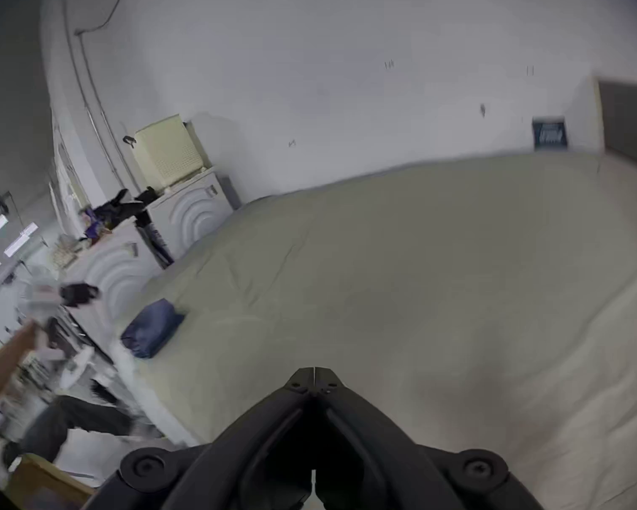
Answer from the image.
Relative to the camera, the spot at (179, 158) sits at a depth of 53.8 inches.
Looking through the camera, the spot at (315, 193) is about 44.3 inches away.
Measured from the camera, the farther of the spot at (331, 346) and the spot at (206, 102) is the spot at (206, 102).
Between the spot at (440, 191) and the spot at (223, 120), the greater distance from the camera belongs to the spot at (223, 120).
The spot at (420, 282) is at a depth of 14.8 inches.
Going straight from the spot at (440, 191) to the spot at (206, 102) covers 60.6 inches.
